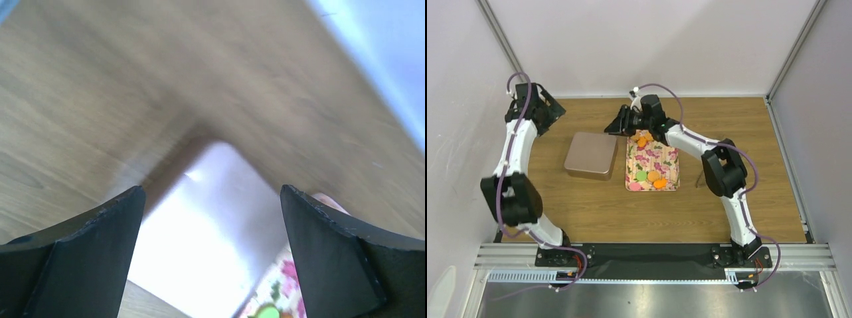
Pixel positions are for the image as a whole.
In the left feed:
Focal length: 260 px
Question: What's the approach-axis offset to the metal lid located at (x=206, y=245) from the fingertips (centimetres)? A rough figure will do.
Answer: 3 centimetres

